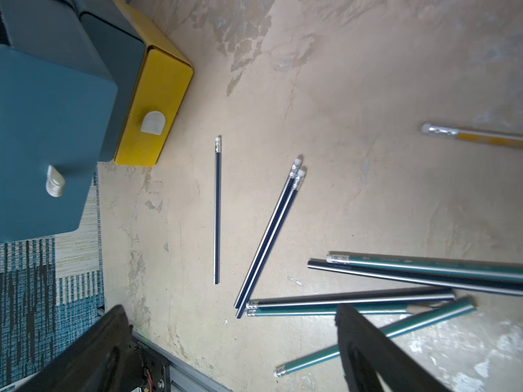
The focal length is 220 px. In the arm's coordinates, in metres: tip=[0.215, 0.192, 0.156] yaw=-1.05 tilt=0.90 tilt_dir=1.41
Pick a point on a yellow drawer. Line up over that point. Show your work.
Yellow drawer: pixel (164, 79)
Going straight down, the gripper lands at: (341, 263)
Error right in the image ≈ -0.219 m
Error up in the image ≈ 0.215 m
Image right, in the arm's axes = (cos(yaw), sin(yaw)) = (cos(-1.05), sin(-1.05)) = (0.498, -0.867)
Image up, in the arm's axes = (-sin(yaw), cos(yaw)) = (0.867, 0.498)
Move = error right · image right + error up · image up = -0.219 · (0.498, -0.867) + 0.215 · (0.867, 0.498) = (0.077, 0.297) m
Goal = tip + move = (0.215, 0.192) + (0.077, 0.297) = (0.292, 0.489) m
Length of the move = √(0.077² + 0.297²) = 0.307 m
Lined up already (within 0.02 m)? 0.307 ≥ 0.02, so no
